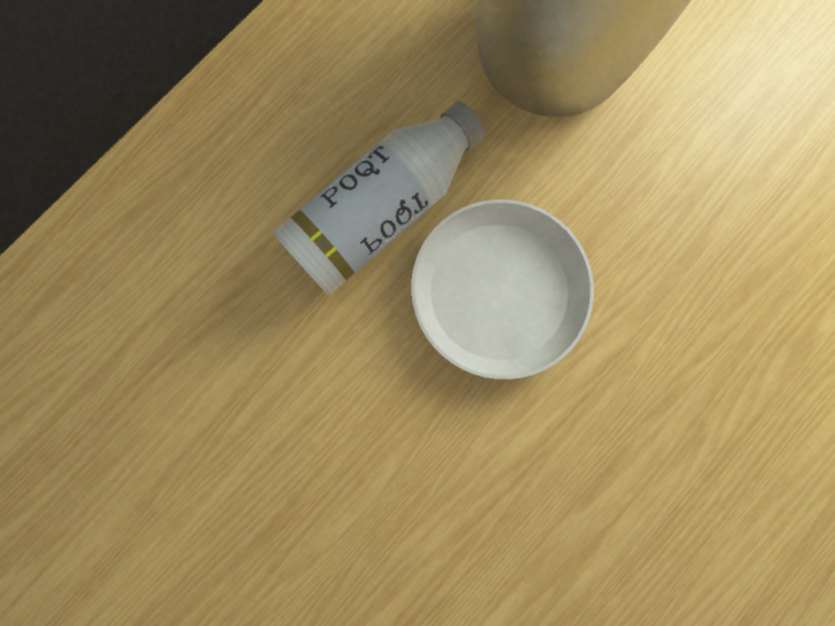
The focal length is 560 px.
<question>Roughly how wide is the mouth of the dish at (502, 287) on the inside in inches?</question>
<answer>4.6in.</answer>
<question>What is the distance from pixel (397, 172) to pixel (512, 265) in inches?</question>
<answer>4.1in.</answer>
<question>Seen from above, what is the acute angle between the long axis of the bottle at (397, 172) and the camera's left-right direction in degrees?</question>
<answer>42 deg.</answer>
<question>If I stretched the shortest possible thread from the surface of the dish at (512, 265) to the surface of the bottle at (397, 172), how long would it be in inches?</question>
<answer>0.5in.</answer>
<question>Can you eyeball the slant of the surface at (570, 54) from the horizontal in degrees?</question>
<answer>89 deg.</answer>
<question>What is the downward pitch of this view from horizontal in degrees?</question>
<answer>83 deg.</answer>
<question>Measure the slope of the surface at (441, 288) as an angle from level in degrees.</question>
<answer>0 deg.</answer>
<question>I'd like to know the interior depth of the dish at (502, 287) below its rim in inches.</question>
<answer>0.6in.</answer>
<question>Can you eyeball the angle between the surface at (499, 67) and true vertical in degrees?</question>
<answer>5 deg.</answer>
